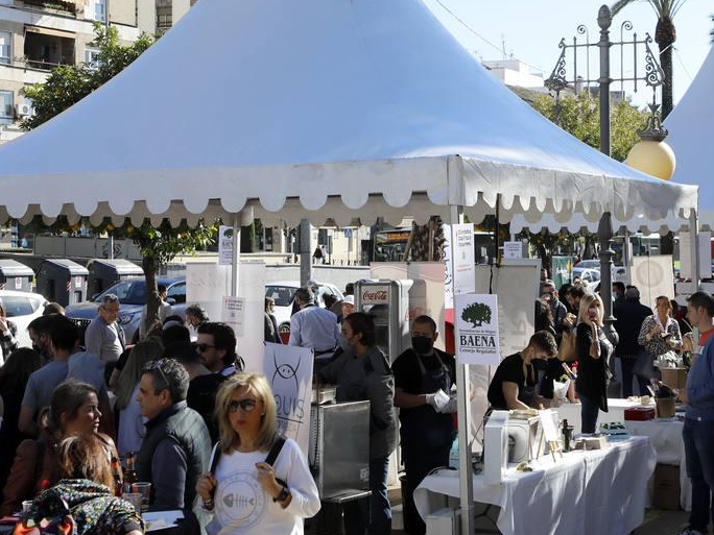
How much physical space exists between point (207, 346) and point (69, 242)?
40.8 metres

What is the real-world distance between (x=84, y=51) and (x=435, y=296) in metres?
44.6

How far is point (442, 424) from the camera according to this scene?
9.47 meters

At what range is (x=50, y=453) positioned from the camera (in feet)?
17.6

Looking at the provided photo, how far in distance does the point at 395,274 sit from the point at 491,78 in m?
5.98

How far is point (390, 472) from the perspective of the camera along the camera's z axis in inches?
493

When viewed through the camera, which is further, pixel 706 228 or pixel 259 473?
pixel 706 228

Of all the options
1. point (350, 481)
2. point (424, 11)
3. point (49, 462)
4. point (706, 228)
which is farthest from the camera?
point (706, 228)

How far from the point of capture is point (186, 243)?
40321mm

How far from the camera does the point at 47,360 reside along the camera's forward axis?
9285 millimetres

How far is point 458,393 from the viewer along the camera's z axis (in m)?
8.13

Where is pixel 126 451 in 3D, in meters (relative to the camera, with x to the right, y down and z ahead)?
(-1.41, 1.14, 8.04)

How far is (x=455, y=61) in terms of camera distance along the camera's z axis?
10731 mm

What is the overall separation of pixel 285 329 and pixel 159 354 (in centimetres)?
1134

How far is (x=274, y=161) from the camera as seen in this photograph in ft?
29.9

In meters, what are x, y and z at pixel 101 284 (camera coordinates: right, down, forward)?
(-7.41, 0.48, 37.99)

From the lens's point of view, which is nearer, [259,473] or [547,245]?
[259,473]

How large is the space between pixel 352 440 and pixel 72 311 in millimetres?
18764

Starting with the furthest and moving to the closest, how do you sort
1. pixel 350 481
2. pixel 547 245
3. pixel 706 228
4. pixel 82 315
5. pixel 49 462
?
pixel 547 245, pixel 82 315, pixel 706 228, pixel 350 481, pixel 49 462

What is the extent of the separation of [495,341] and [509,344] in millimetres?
3893

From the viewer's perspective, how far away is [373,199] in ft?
40.1

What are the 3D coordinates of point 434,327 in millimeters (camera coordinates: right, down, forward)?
(589, 457, 9534)

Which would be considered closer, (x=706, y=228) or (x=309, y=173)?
(x=309, y=173)
